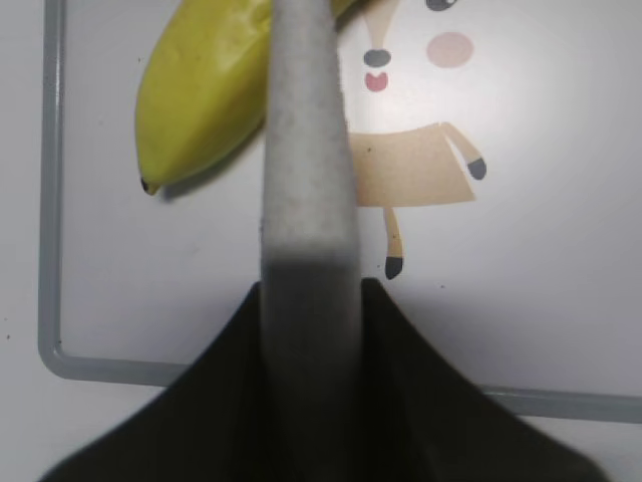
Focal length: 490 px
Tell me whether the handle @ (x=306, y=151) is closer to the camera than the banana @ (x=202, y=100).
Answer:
yes
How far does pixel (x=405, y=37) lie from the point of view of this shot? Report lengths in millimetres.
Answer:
141
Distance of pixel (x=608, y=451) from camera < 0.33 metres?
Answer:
yes
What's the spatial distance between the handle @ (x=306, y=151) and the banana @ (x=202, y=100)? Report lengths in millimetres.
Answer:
50
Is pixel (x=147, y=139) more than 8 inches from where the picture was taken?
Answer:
no
